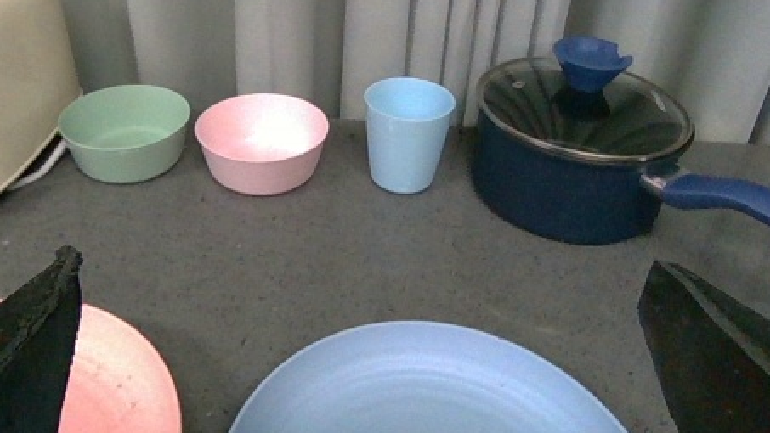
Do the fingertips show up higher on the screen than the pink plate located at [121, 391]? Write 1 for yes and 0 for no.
1

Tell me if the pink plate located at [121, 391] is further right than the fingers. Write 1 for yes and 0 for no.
0

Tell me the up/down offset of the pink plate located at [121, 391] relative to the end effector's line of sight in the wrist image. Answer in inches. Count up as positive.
-10.0

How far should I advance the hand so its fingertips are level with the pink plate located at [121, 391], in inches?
7.2

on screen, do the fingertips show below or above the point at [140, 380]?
above

